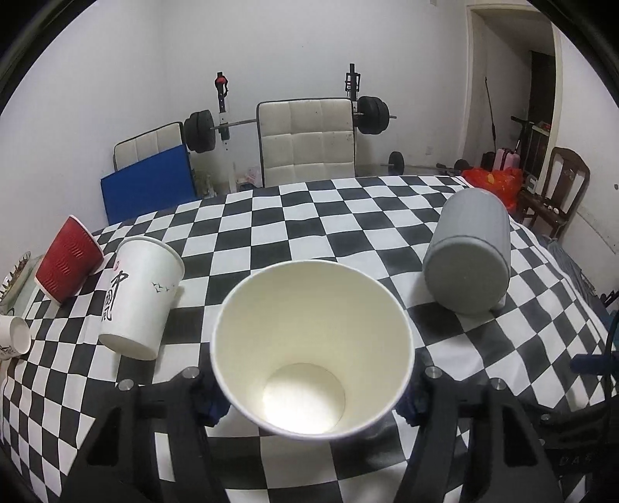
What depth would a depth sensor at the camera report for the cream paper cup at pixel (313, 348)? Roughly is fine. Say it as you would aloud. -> Five inches.
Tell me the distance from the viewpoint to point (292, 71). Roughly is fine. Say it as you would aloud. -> Fifty-eight inches.
